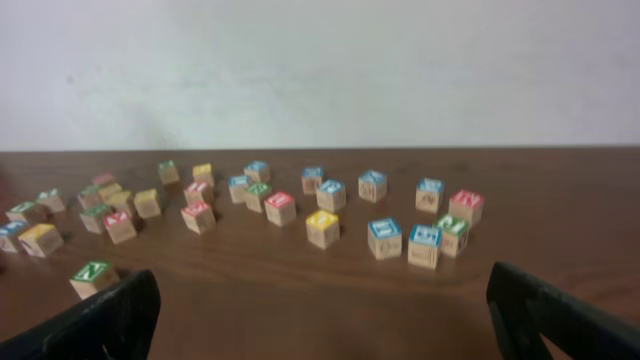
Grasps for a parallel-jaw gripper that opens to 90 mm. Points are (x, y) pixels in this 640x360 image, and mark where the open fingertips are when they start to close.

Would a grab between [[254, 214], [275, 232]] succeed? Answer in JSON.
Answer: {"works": false, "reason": "slips"}

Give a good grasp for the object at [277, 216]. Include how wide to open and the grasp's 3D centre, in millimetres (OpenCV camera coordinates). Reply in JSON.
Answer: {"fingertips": [[266, 228], [302, 204]], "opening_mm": 66, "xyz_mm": [-43, 51, 441]}

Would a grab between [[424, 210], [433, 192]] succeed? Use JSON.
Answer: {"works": true}

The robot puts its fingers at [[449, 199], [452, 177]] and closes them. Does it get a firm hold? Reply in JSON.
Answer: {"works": false, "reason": "finger_hits_object"}

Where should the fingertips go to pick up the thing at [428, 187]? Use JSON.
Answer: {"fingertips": [[409, 200], [449, 199]]}

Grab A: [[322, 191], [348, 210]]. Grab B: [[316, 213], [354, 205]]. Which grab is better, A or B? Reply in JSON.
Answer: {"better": "A", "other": "slips"}

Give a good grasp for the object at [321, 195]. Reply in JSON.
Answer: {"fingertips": [[311, 203], [353, 199]]}

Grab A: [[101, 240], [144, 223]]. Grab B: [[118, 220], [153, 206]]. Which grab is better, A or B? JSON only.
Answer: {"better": "A", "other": "misses"}

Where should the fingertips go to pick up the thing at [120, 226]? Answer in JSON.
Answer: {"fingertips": [[103, 239], [142, 224]]}

